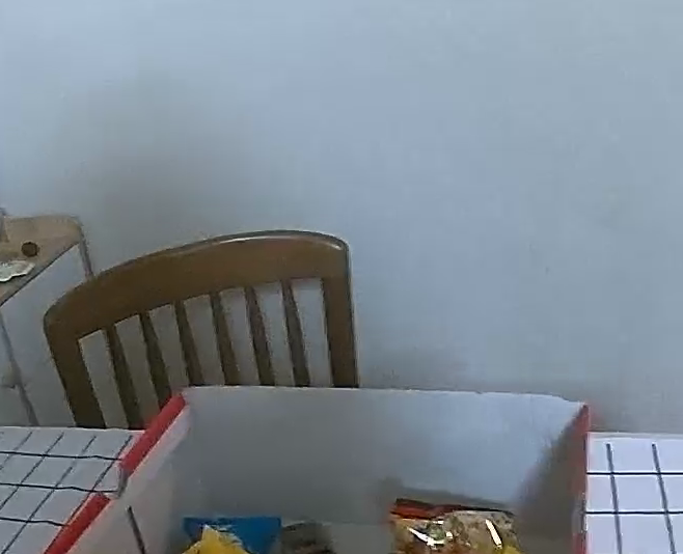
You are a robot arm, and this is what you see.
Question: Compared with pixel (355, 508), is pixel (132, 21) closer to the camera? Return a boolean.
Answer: False

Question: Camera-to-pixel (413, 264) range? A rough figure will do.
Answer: 1.3 metres

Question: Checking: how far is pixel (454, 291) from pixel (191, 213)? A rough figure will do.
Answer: 0.5 metres

